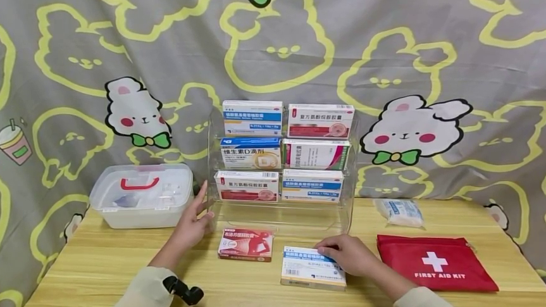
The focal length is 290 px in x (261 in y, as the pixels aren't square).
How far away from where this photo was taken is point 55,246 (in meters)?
0.591

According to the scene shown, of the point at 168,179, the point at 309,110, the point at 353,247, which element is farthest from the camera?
the point at 168,179

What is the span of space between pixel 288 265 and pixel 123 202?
0.424 m

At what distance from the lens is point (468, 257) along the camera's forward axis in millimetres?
599

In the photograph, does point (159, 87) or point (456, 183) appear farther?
point (456, 183)

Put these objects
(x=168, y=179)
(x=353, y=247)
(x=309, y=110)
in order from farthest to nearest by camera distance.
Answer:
1. (x=168, y=179)
2. (x=309, y=110)
3. (x=353, y=247)

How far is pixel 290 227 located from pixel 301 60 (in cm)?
40.1

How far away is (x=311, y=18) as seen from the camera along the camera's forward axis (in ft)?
1.758

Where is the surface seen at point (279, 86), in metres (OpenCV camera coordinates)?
(0.012, -0.150, 0.615)

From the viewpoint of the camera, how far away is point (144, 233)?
2.177 feet

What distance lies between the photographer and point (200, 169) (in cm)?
72.5

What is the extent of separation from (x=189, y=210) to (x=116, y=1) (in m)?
0.415

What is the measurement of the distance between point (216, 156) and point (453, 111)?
19.62 inches

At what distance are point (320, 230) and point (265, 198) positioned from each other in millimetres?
156

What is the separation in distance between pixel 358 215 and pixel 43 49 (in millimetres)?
759

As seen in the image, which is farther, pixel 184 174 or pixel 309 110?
pixel 184 174

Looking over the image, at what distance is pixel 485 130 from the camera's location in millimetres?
608

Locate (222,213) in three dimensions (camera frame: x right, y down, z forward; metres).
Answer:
(-0.126, 0.166, 0.720)

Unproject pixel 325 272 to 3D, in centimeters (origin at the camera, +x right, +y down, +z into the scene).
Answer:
(10.2, 25.8, 56.1)

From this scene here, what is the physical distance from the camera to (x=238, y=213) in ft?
2.355

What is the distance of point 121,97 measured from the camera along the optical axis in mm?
614

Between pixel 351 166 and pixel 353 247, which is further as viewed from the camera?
pixel 351 166

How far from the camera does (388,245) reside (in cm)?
62.4
